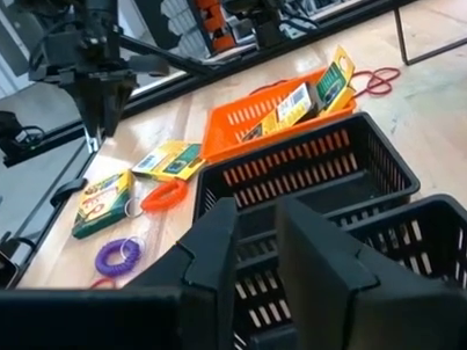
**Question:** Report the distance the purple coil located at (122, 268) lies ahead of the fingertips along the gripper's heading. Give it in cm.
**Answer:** 20.2

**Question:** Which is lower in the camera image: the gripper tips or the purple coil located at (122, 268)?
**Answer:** the purple coil located at (122, 268)

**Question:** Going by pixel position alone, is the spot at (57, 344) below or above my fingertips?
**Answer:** below

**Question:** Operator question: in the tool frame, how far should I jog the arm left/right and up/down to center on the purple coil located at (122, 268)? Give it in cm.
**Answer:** 10.1 to the left, then 17.7 down

